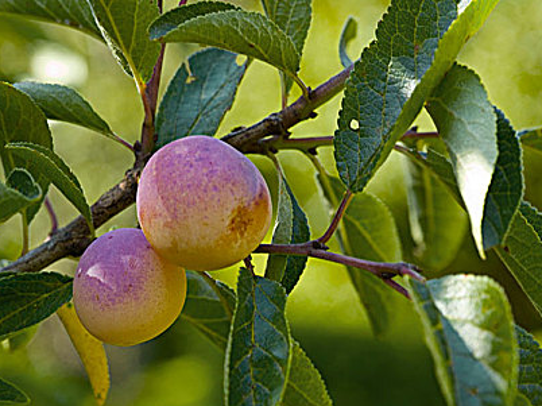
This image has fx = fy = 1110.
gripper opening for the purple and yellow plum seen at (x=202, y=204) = 0.034 metres
